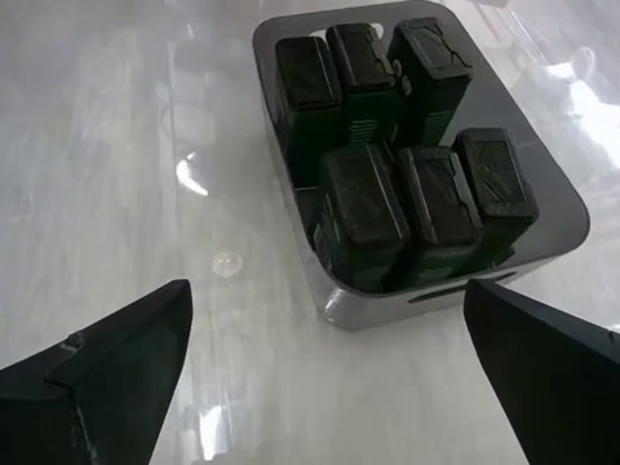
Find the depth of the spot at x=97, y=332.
Estimated at 73mm.
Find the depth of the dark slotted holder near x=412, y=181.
Estimated at 207mm.
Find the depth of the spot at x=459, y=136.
Estimated at 223mm.
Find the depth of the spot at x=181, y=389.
Estimated at 235mm.
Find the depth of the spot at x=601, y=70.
Estimated at 394mm.
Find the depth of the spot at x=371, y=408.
Estimated at 237mm.
